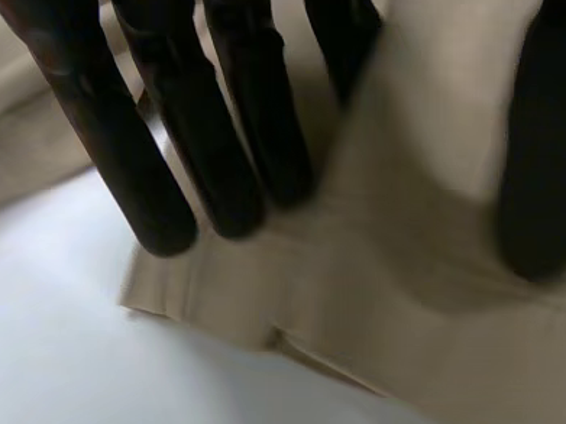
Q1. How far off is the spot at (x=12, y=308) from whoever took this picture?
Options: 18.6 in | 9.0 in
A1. 9.0 in

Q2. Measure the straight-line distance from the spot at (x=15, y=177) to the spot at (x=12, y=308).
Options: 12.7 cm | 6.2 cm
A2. 6.2 cm

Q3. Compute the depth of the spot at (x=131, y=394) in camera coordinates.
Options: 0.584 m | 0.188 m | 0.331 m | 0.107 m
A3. 0.188 m

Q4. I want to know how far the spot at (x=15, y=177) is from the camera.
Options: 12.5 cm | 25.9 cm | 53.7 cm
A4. 25.9 cm

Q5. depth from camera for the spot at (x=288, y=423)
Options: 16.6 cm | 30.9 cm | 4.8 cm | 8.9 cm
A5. 16.6 cm

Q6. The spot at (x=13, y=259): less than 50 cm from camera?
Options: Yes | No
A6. Yes

